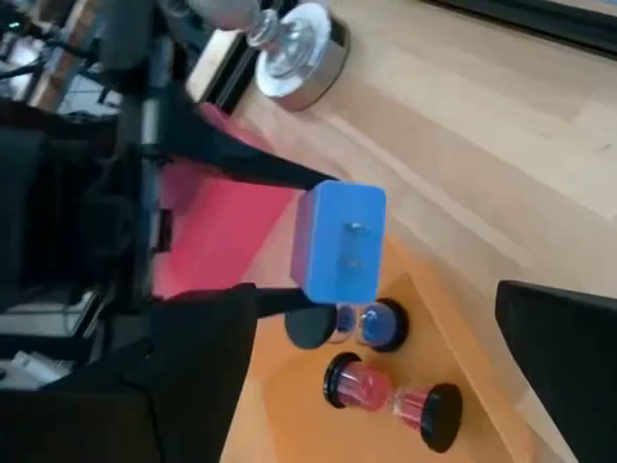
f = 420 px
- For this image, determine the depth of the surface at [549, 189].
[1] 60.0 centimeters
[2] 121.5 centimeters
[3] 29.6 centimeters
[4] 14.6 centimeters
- 3
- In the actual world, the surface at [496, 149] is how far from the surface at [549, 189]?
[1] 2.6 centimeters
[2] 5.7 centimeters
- 2
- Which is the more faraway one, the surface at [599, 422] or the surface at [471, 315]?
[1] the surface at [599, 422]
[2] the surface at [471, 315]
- 2
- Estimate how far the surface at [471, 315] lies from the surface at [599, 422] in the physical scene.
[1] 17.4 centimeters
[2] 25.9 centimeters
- 2
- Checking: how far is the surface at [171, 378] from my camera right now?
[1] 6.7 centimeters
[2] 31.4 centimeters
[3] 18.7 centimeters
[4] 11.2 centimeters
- 1
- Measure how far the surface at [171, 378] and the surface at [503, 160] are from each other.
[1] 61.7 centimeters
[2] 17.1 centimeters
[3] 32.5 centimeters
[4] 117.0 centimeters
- 3
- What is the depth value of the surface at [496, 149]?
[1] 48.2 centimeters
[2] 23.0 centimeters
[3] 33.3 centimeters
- 3
